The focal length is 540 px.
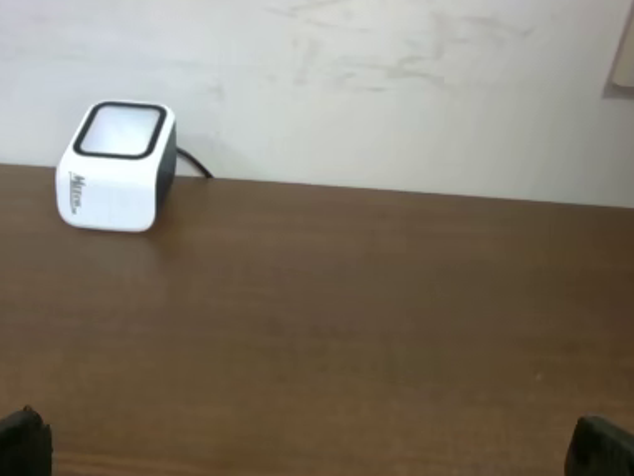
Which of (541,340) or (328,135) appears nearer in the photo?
(541,340)

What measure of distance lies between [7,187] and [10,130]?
0.078 metres

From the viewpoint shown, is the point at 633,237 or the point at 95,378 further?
the point at 633,237

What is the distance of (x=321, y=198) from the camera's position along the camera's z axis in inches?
23.71

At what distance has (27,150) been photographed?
0.611 m

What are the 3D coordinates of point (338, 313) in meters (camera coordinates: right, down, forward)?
(0.016, 0.058, 0.416)

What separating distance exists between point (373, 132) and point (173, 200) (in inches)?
9.17

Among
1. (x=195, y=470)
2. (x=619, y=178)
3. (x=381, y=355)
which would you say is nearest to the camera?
(x=195, y=470)

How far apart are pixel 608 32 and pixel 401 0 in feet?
0.723

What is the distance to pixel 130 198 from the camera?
0.480 meters

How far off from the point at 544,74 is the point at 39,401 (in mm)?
563

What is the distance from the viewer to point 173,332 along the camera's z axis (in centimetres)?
37.9

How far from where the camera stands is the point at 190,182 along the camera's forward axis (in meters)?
0.614

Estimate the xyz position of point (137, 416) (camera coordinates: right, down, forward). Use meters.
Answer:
(-0.104, 0.104, 0.310)

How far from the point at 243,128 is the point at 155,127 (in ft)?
0.373

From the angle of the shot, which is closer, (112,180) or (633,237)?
(112,180)

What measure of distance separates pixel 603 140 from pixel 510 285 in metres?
0.266

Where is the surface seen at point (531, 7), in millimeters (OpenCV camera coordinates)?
(218, -235, 553)

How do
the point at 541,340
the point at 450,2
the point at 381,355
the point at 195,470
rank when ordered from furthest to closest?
the point at 450,2
the point at 541,340
the point at 381,355
the point at 195,470

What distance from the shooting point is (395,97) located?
1.947 feet

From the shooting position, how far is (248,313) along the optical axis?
0.406m

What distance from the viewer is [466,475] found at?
0.295 meters

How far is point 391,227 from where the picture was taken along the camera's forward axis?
1.829ft
